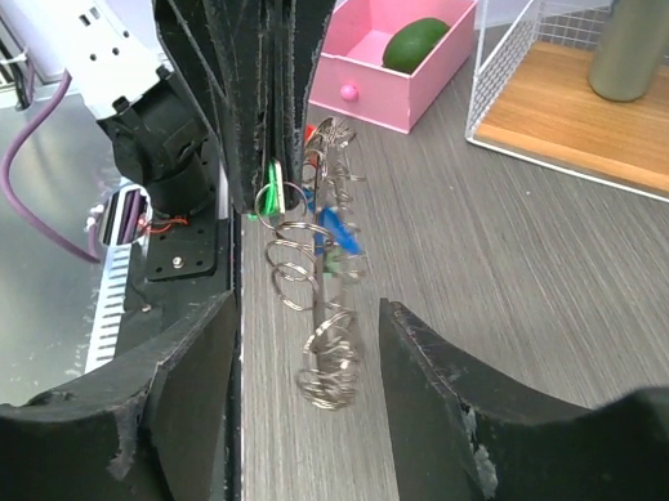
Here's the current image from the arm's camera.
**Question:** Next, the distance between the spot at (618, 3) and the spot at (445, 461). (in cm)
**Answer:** 55.0 cm

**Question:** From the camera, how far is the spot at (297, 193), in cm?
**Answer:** 17.7 cm

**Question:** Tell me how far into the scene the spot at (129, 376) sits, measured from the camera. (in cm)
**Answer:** 8.4 cm

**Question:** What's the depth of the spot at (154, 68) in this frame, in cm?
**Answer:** 40.9 cm

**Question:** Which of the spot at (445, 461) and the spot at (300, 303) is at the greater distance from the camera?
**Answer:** the spot at (300, 303)

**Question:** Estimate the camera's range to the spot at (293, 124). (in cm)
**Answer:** 16.2 cm

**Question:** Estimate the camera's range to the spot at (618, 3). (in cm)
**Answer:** 48.5 cm

